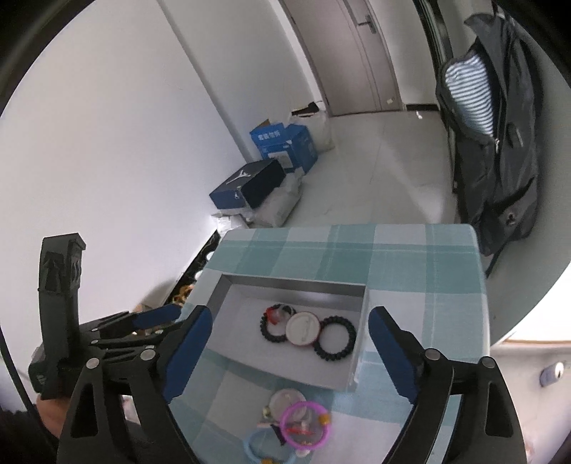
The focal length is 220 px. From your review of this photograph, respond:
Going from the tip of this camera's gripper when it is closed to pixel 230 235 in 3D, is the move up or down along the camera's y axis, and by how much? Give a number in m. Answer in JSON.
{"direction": "up", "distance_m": 0.061}

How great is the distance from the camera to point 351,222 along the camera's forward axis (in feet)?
3.151

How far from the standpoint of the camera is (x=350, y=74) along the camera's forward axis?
1677 millimetres

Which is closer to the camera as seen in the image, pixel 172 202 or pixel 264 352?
pixel 264 352

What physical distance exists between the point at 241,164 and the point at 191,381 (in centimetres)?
127.3

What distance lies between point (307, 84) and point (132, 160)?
193.9cm

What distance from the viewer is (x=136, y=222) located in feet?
2.647

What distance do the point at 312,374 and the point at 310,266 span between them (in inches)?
5.95

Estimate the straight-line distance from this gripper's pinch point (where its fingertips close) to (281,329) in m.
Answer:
0.144

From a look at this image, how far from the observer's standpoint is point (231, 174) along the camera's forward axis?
1231mm

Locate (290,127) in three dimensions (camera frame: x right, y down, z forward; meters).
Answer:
(-0.006, -0.782, 1.290)

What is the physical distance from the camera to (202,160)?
1053 millimetres

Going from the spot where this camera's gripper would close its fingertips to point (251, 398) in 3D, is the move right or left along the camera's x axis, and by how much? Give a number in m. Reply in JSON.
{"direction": "left", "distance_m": 0.048}

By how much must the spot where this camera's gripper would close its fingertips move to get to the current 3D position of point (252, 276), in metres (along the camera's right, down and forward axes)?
(-0.047, -0.003, 0.122)

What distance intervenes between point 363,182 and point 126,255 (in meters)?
1.241

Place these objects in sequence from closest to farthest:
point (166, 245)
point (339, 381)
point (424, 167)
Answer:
point (339, 381) → point (166, 245) → point (424, 167)

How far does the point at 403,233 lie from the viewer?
0.282m

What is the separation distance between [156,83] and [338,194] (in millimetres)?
1146

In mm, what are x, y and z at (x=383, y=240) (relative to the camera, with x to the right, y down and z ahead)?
(128, -10, 290)

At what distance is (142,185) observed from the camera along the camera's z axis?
807mm

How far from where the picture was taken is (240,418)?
19.6 centimetres

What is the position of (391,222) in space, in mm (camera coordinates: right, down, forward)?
(428, -107, 873)

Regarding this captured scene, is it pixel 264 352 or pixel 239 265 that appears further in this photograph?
pixel 239 265

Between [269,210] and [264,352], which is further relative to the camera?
[269,210]

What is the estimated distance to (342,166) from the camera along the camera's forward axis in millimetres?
1319

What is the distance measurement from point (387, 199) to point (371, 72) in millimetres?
1654

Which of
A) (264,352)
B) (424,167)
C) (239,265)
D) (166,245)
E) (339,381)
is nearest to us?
(339,381)
